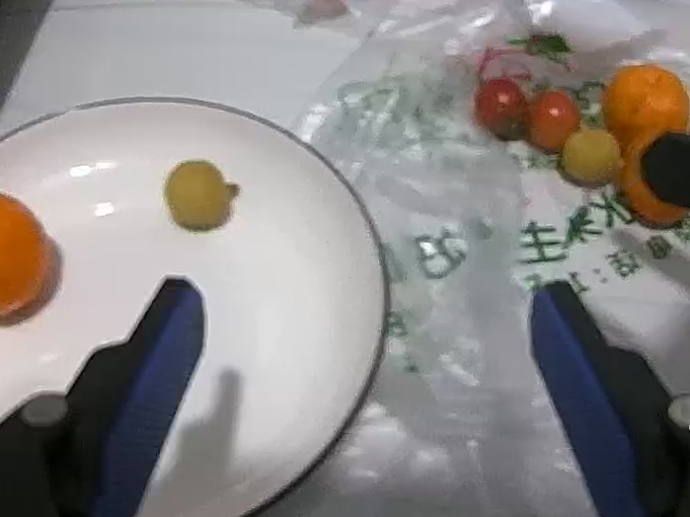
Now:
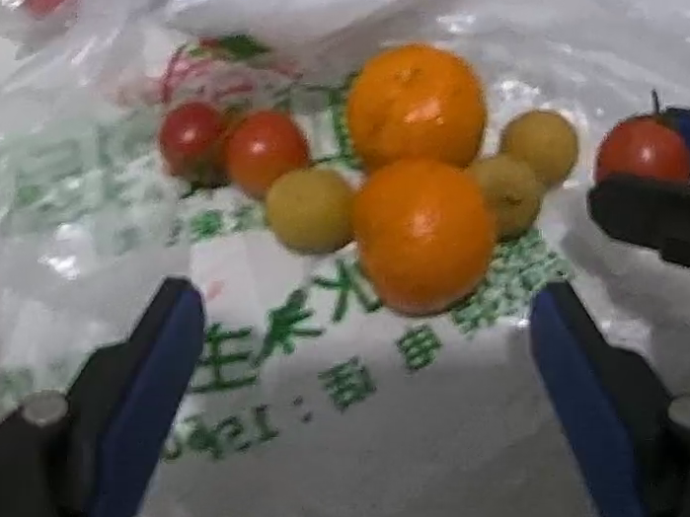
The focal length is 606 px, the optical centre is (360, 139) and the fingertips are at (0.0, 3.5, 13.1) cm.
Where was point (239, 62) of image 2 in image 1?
[545, 55]
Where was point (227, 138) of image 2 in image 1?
[528, 104]
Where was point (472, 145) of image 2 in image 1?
[684, 129]
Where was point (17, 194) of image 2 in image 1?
[364, 120]
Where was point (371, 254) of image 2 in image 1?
[627, 189]
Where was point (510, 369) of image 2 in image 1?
out of view
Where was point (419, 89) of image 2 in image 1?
[660, 90]
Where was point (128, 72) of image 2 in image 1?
[456, 48]
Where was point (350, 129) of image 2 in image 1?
[606, 111]
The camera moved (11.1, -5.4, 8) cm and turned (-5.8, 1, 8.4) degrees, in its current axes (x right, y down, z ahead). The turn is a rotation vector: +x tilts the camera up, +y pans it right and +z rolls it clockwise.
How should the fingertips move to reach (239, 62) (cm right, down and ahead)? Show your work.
Same point in image 1: (545, 55)
Lens distortion: small
Without the rotation = (545, 55) rotated by (5.8, -1, -8.4) degrees = (518, -34)
Shift in x = 518 - 239 = 279 px
Pixels from centre = 518 - 360 = 158 px
Depth = (focal length * move right - pixels from centre * move ahead) / shift = (606 * 11.1 - 158 * 8) / 279 = (6726.6 - 1264) / 279 = 5462.6 / 279 = 19.6 cm
Right of the camera = (x - centre x) * depth / focal length = (239 - 360) * 19.6 / 606 = -3.9 cm
Down from the camera = (y - centre y) * depth / focal length = (62 - 139) * 19.6 / 606 = -2.5 cm
From the fingertips = (right, down, depth) - fingertips = (-3.9, -2.5, 19.6) - (0.0, 3.5, 13.1) = (-3.9, -6.0, 6.5) cm
Would closing now pinch that exact spot? no
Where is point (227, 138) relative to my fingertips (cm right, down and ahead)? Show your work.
Same point in image 1: (528, 104)
Lens distortion: small
Without the rotation = (528, 104) rotated by (5.8, -1, -8.4) degrees = (507, 19)
Shift in x = 507 - 227 = 280 px
Pixels from centre = 507 - 360 = 147 px
Depth = (focal length * move right - pixels from centre * move ahead) / shift = (606 * 11.1 - 147 * 8) / 280 = (6726.6 - 1176) / 280 = 5550.6 / 280 = 19.8 cm
Right of the camera = (x - centre x) * depth / focal length = (227 - 360) * 19.8 / 606 = -4.3 cm
Down from the camera = (y - centre y) * depth / focal length = (138 - 139) * 19.8 / 606 = 0.0 cm
From the fingertips = (right, down, depth) - fingertips = (-4.3, 0.0, 19.8) - (0.0, 3.5, 13.1) = (-4.3, -3.5, 6.7) cm
Would closing now pinch that exact spot? no
